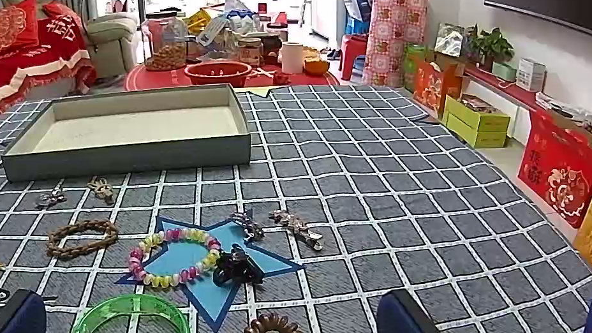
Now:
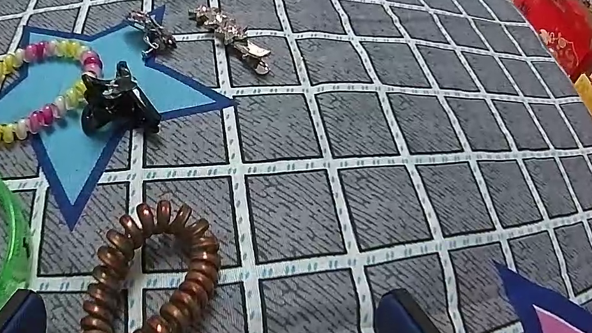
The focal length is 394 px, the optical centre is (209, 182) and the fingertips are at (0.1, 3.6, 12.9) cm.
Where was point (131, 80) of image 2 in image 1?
[244, 254]
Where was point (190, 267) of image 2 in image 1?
out of view
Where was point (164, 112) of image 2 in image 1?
[264, 273]
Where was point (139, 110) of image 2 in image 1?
[250, 271]
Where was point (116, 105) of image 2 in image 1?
[236, 268]
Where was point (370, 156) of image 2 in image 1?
[385, 289]
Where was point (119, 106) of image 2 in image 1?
[237, 269]
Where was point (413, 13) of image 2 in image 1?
[414, 197]
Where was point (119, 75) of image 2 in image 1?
[235, 251]
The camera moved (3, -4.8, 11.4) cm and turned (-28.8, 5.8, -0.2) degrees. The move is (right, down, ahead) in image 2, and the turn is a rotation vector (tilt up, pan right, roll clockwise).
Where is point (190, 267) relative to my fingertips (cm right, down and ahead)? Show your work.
Same point in image 1: out of view, so can't triangulate
Estimated depth ≈ 12.6 cm
Right of the camera = (x − centre x) × depth / focal length = (190 − 209) × 12.6 / 394 = -0.6 cm
Down from the camera = (y − centre y) × depth / focal length = (267 − 182) × 12.6 / 394 = 2.7 cm
Offset = (right, down, depth) − fingertips = (-0.6, 2.7, 12.6) − (0.1, 3.6, 12.9) = (-0.7, -0.9, -0.3) cm
Would closing now pinch that exact spot? yes
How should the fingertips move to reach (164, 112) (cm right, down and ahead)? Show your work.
Same point in image 1: (264, 273)
Lens distortion: small
Corrected for the turn = (264, 273) rotated by (28.8, -5.8, 0.2) degrees = (223, 71)
Disparity in x = 223 − 164 = 59 px
Pixels from centre = 223 − 209 = 14 px
Depth = (focal length × move right − pixels from centre × move ahead) / disparity = (394 × 3 − 14 × 11.4) / 59 = (1182 − 159.6) / 59 = 1022.4 / 59 = 17.3 cm
Right of the camera = (x − centre x) × depth / focal length = (164 − 209) × 17.3 / 394 = -2.0 cm
Down from the camera = (y − centre y) × depth / focal length = (112 − 182) × 17.3 / 394 = -3.1 cm
Offset = (right, down, depth) − fingertips = (-2.0, -3.1, 17.3) − (0.1, 3.6, 12.9) = (-2.1, -6.7, 4.4) cm
Would closing now pinch that exact spot? no
